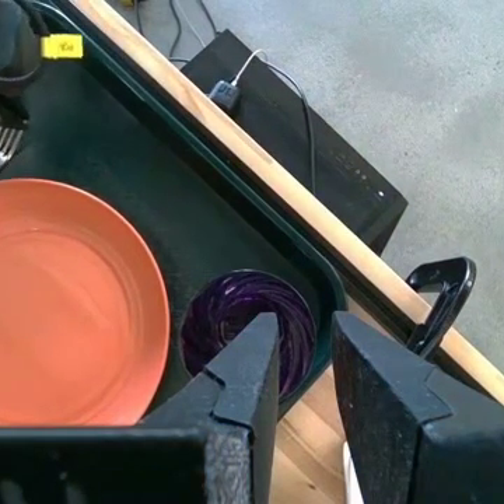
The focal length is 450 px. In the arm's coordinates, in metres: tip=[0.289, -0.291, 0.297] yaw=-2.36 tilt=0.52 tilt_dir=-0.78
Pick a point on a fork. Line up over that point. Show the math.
Fork: pixel (3, 144)
Going straight down, the gripper lands at: (279, 326)
Error right in the picture: about -0.254 m
Error up in the picture: about 0.164 m
Picture right, in the arm's axes = (cos(yaw), sin(yaw)) = (cos(-2.36), sin(-2.36)) = (-0.710, -0.704)
Picture up, in the arm's axes = (-sin(yaw), cos(yaw)) = (0.704, -0.710)
Move = error right * picture right + error up * picture up = -0.254 * (-0.710, -0.704) + 0.164 * (0.704, -0.710) = (0.296, 0.062) m
Goal = tip + move = (0.289, -0.291) + (0.296, 0.062) = (0.585, -0.229) m
Length of the move = sqrt(0.296^2 + 0.062^2) = 0.302 m
Lined up before moving (within 0.02 m)? 0.302 >= 0.02, so no
